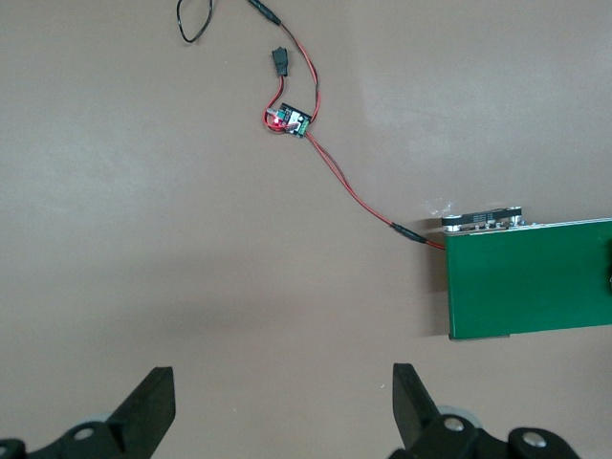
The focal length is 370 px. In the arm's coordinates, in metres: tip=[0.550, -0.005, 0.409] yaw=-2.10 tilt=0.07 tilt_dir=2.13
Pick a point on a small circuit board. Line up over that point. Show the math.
Small circuit board: at (294, 119)
Where the gripper would land: (310, 234)
Offset right in the picture ≈ -0.021 m
Offset up in the picture ≈ 0.173 m
Picture right, in the arm's axes = (cos(yaw), sin(yaw)) = (cos(-2.10), sin(-2.10)) = (-0.505, -0.863)
Picture up, in the arm's axes = (-sin(yaw), cos(yaw)) = (0.863, -0.505)
Move = offset right * picture right + offset up * picture up = -0.021 * (-0.505, -0.863) + 0.173 * (0.863, -0.505) = (0.160, -0.069) m
Goal = tip + move = (0.550, -0.005) + (0.160, -0.069) = (0.710, -0.074) m
Length of the move = sqrt(0.160^2 + (-0.069)^2) = 0.174 m
Lined up before moving (within 0.02 m)? 0.174 >= 0.02, so no
